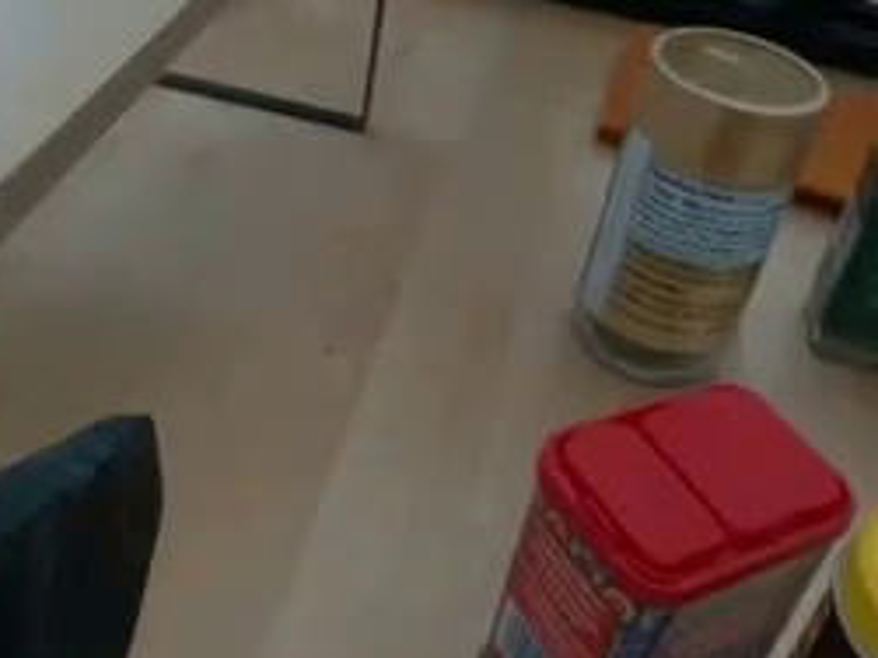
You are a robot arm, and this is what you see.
Toward the tan-lidded @ (x=694, y=208), how far does the red box @ (x=666, y=579) need to go in each camera direction: left/right, up/down, forward/back? Use cm. Use signs: + is right and up and forward. -> 3, 8, 13
Is the tan-lidded narrower than a width of 4 cm? True or false? -> False.
